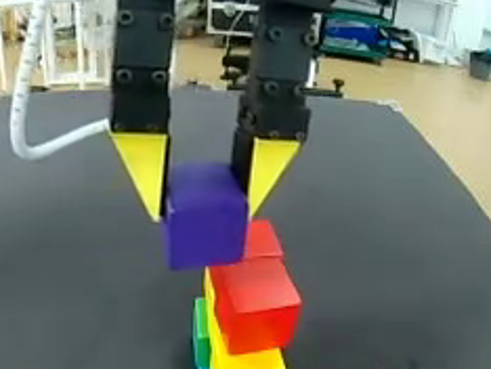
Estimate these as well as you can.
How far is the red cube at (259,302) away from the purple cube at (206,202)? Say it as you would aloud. five centimetres
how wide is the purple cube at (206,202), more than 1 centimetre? yes
